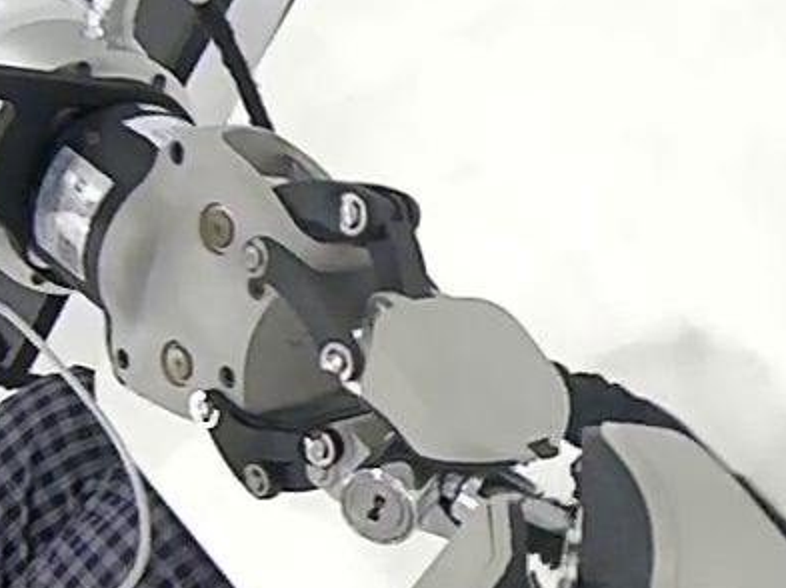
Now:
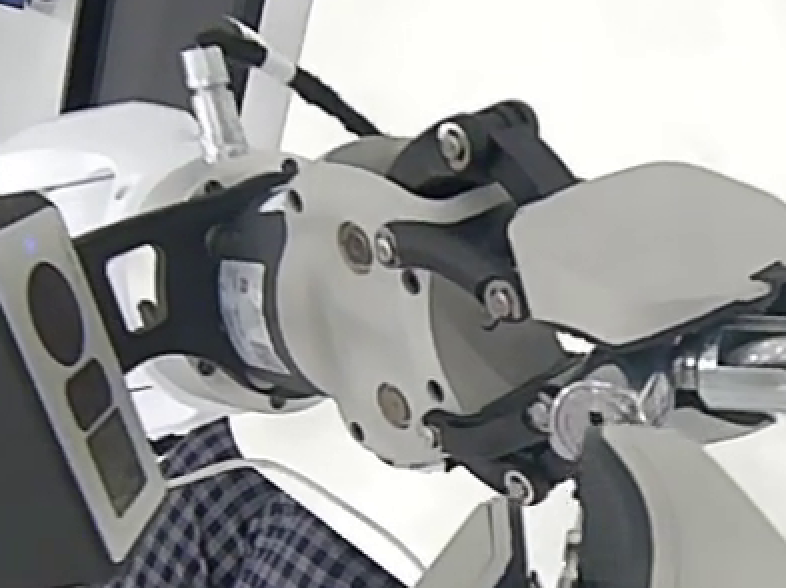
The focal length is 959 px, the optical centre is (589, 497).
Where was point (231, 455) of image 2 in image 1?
[80, 408]
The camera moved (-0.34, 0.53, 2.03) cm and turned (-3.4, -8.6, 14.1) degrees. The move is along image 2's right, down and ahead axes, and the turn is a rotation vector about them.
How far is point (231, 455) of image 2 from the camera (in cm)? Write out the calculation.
Match in image 1: (80, 408)
Lens distortion: small
Without the rotation = (80, 408) rotated by (3.4, 8.6, -14.1) degrees = (237, 461)
Parallax in x = 237 - 231 = 6 px, too small to triangulate
Depth ≈ 90.3 cm
